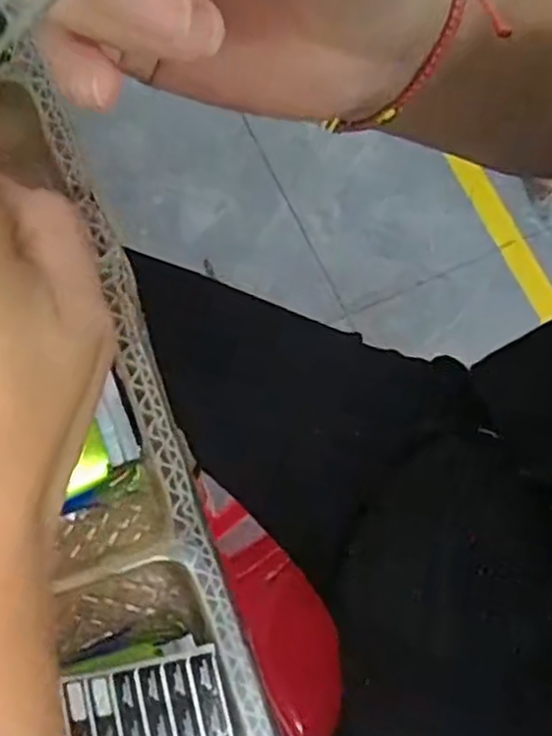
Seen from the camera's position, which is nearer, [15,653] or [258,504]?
[15,653]

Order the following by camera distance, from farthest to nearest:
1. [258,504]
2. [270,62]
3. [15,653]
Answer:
[258,504]
[270,62]
[15,653]

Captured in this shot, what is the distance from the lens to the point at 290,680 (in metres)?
0.586

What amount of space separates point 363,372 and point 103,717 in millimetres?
398

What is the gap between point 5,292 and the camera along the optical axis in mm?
145

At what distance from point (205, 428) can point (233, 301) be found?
9.9cm

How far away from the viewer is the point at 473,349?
1149 mm

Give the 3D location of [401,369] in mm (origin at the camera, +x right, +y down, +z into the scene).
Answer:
(90, 1, 562)

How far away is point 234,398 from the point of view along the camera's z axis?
1.836 ft

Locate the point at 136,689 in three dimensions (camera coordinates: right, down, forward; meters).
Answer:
(-0.037, 0.083, 0.190)

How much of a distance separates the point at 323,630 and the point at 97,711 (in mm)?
444

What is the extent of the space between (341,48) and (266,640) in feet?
1.665

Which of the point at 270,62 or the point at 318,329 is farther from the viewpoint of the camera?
the point at 318,329

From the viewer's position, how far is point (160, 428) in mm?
215

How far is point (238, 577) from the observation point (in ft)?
2.037

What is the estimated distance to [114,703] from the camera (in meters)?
0.189

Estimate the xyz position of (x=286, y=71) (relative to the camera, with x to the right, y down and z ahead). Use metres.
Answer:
(0.002, -0.078, 0.197)

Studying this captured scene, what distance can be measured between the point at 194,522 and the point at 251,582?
429 millimetres

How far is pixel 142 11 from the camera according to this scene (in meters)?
0.140

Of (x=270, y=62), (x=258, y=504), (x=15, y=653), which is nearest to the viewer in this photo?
(x=15, y=653)

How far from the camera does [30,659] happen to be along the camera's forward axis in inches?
5.23

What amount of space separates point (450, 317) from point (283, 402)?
62.6 cm
